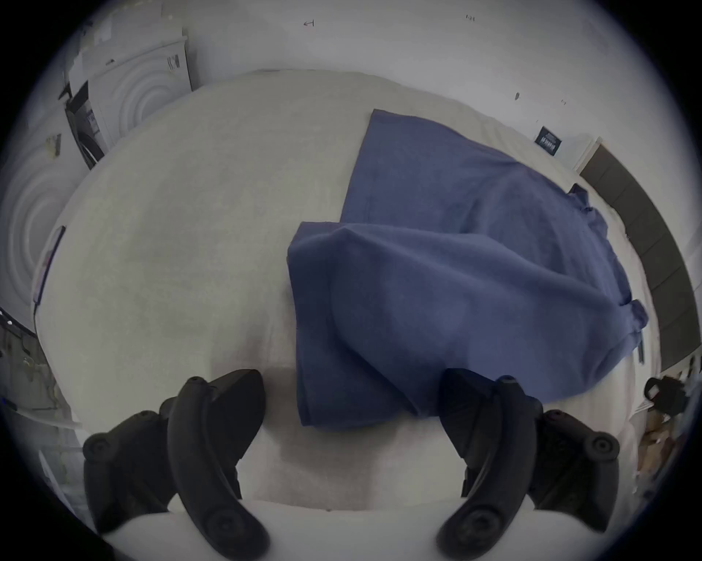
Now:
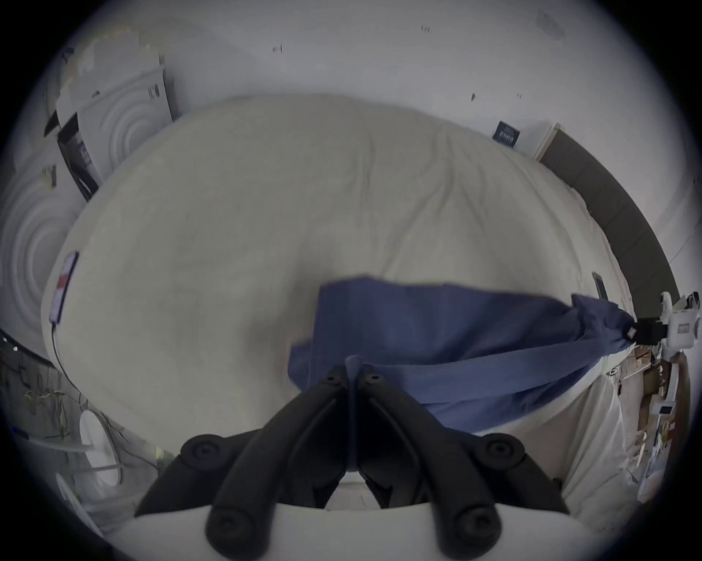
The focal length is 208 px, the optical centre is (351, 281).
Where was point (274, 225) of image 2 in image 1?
[265, 204]
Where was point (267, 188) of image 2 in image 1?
[268, 154]
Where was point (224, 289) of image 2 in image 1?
[171, 305]
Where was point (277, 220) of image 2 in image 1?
[272, 197]
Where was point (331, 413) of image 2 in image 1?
on the gripper
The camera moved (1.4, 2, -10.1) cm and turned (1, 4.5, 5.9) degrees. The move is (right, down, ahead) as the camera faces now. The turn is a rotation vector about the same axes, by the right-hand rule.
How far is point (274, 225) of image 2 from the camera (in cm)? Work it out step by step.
In image 1: (265, 204)
Lens distortion: too large to triangulate
Estimated depth ≈ 23.9 cm
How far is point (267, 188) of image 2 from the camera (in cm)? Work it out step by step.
In image 1: (268, 154)
Lens distortion: too large to triangulate
Estimated depth ≈ 27.2 cm
